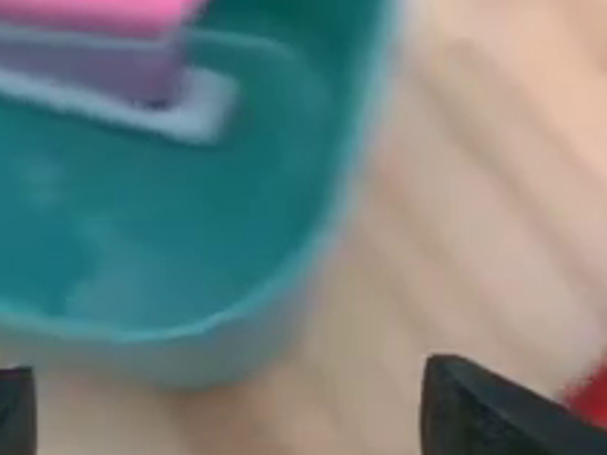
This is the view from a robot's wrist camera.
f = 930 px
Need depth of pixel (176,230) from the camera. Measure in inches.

13.5 in.

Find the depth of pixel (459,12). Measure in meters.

0.382 m.

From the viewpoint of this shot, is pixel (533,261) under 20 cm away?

No.

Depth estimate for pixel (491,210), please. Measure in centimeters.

34.7 cm.

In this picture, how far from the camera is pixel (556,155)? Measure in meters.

0.355 m.

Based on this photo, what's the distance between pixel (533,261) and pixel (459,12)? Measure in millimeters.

107 mm.

